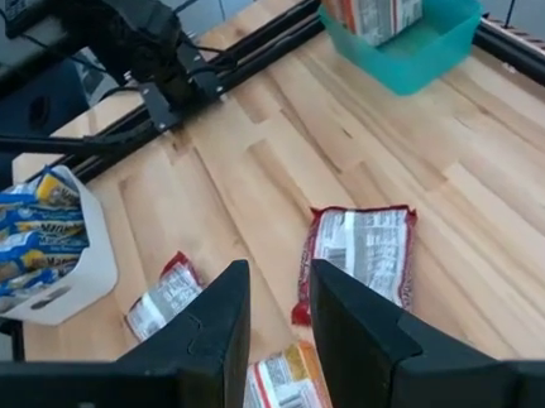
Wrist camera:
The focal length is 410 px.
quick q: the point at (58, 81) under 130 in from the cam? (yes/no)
yes

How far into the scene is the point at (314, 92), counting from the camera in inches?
23.8 in

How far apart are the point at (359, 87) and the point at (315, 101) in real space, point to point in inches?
2.5 in

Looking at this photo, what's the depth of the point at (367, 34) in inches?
21.9 in

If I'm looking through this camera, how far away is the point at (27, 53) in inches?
33.5 in

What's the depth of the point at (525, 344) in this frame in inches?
14.4 in

